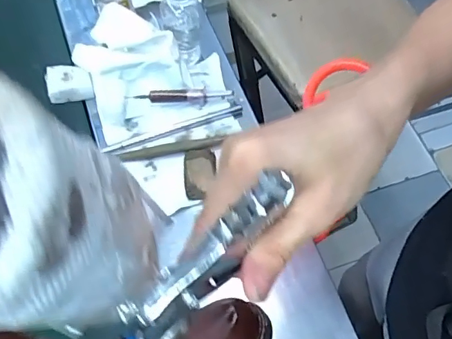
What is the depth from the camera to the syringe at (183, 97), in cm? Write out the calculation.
Opposite edges: (133, 96), (234, 96)
Physical size across the line of sight ≈ 14.7 cm
Apparent size = 234 - 133 = 101 px
Focal length ≈ 470 px
Depth = focal length · physical size / apparent size = 470 · 14.7 / 101 = 68.4 cm
